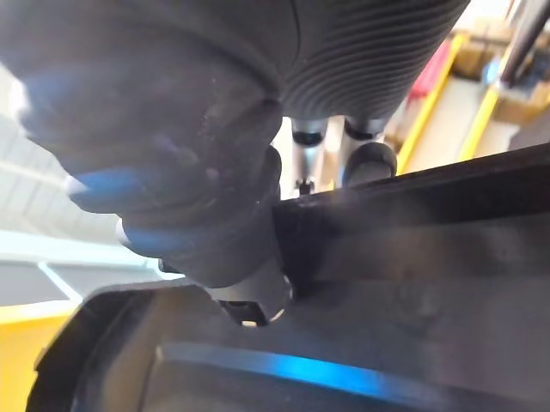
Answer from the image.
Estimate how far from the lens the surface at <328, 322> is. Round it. Depth: 10 centimeters.
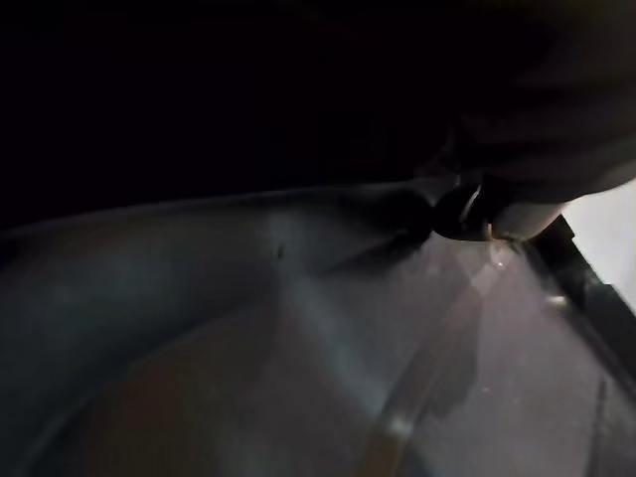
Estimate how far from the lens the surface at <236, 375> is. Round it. Depth: 12 centimeters.
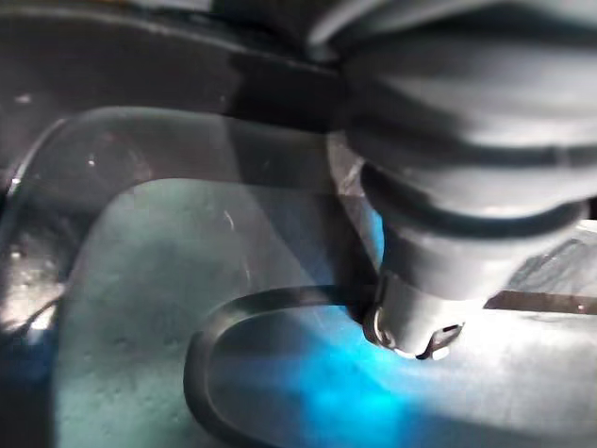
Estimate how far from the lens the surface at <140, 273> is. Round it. Depth: 13 centimeters.
